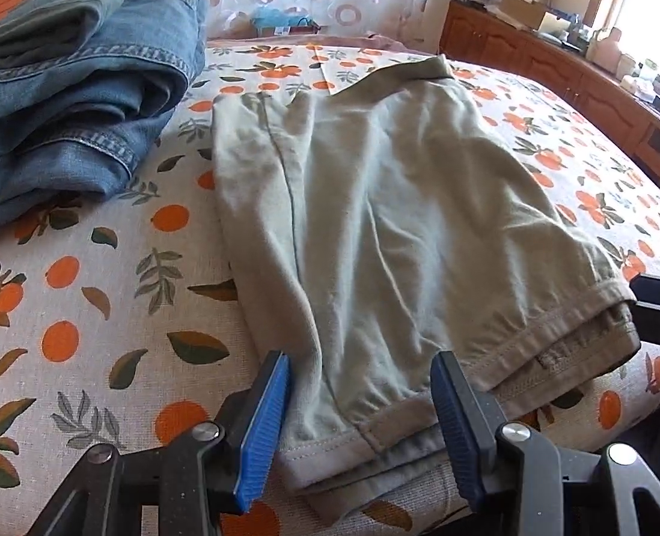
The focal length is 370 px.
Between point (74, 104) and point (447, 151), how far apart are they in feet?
0.698

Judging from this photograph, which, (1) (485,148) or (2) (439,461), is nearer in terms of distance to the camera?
(2) (439,461)

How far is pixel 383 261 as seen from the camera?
15.7cm

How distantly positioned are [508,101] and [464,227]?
317mm

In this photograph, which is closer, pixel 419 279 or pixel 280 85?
pixel 419 279

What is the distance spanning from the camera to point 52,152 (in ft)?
0.502

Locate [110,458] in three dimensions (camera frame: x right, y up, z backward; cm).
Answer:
(-5.2, -4.3, -6.6)

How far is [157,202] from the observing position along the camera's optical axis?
0.192m

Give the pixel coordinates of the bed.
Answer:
[57, 324]

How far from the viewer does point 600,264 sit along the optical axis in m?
0.141

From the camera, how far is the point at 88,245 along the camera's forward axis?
6.53 inches

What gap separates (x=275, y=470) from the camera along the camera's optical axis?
112mm

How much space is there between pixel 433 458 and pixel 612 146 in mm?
490

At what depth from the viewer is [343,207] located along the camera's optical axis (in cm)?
17.0

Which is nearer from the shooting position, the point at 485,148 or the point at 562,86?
the point at 485,148

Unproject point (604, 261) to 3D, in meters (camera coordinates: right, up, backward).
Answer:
(0.131, 0.004, -0.143)

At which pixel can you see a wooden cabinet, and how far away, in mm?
(580, 85), 1175 mm

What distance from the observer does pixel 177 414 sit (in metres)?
0.120

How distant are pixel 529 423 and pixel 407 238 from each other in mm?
98
